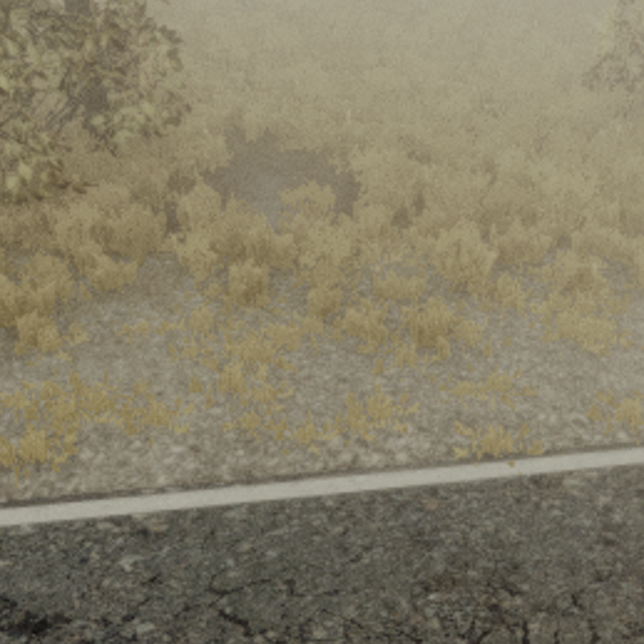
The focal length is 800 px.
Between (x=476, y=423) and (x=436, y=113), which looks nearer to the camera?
(x=476, y=423)

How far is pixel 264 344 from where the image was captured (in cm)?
683

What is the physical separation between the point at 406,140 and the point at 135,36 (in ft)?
11.0

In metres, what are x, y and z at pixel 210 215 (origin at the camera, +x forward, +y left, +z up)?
(9.12, 1.20, 1.12)

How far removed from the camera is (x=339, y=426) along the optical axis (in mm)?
5989

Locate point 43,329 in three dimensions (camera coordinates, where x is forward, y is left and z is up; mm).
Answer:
(7077, 2372, -110)

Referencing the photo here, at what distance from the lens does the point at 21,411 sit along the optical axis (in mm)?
6322

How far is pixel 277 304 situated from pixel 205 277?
82 cm

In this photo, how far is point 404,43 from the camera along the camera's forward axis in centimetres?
1352

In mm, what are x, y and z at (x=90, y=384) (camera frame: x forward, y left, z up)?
(6598, 1860, -543)

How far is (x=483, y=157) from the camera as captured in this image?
1045 centimetres

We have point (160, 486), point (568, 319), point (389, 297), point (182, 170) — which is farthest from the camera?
point (182, 170)

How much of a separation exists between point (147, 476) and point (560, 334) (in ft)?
12.5

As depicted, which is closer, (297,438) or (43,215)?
(297,438)

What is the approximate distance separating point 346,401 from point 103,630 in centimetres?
265

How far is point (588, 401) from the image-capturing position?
20.0ft

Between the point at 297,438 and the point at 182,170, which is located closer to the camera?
the point at 297,438

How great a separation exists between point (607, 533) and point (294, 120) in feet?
23.9

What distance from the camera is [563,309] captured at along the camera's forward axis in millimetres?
7398

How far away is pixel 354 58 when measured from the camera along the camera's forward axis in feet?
41.4

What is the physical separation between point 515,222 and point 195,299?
3312 mm

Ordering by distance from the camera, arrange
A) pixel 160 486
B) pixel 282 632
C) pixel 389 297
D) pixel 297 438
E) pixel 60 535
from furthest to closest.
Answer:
pixel 389 297, pixel 297 438, pixel 160 486, pixel 60 535, pixel 282 632

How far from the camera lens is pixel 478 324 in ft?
23.6
